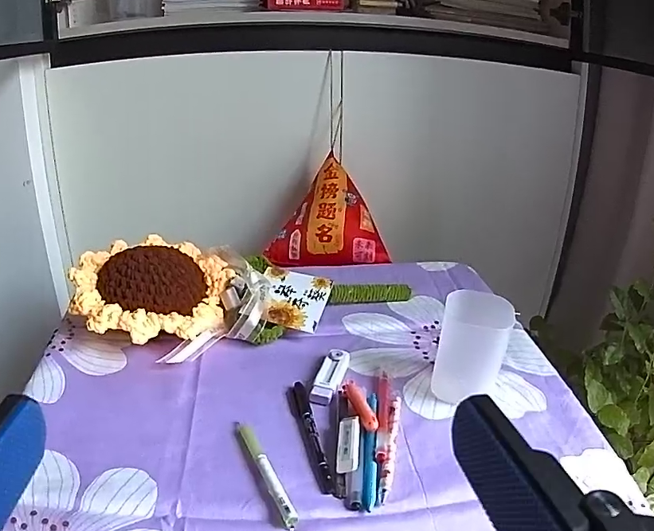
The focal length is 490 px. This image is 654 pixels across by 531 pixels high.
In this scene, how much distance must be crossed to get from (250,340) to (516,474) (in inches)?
18.35

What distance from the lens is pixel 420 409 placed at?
465 mm

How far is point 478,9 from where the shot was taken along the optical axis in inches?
35.68

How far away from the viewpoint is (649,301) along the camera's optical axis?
66.1 cm

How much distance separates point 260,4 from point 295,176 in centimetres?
32.1

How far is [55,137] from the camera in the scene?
2.461ft

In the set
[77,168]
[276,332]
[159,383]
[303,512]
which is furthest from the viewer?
[77,168]

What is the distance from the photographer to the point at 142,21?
2.349 ft

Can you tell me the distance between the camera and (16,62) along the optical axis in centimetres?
62.4

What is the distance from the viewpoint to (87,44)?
0.714 meters

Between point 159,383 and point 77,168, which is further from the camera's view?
point 77,168

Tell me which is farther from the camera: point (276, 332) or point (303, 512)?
point (276, 332)

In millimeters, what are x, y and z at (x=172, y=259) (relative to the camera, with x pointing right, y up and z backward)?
(-181, 6, -555)

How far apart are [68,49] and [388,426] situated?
2.561 feet

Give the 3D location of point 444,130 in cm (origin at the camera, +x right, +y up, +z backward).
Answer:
(22.7, 25.1, -88.1)

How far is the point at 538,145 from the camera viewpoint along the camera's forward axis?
3.051 ft

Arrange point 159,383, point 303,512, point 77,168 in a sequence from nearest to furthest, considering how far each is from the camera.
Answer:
1. point 303,512
2. point 159,383
3. point 77,168

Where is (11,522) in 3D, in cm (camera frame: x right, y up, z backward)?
(-23.9, -20.7, -28.6)

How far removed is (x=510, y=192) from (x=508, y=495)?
96.2cm

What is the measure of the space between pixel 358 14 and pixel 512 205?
496 mm

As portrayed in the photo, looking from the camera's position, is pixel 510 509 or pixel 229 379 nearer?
pixel 510 509

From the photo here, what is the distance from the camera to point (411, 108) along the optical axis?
853 millimetres

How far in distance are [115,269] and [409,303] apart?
37.5 cm
